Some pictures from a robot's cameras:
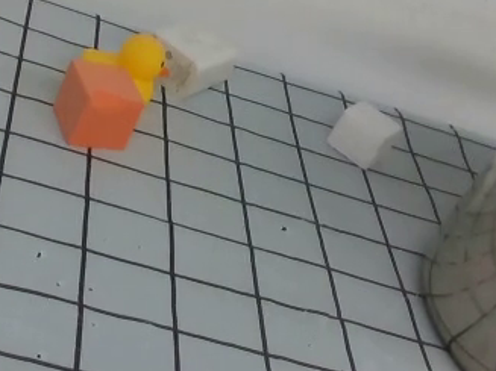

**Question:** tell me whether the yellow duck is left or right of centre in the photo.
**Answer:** left

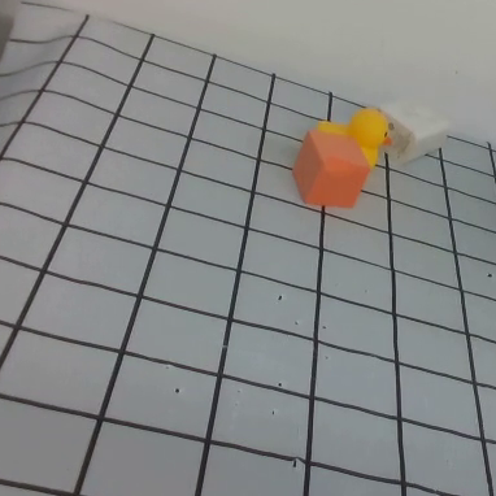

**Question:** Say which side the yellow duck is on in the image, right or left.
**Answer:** right

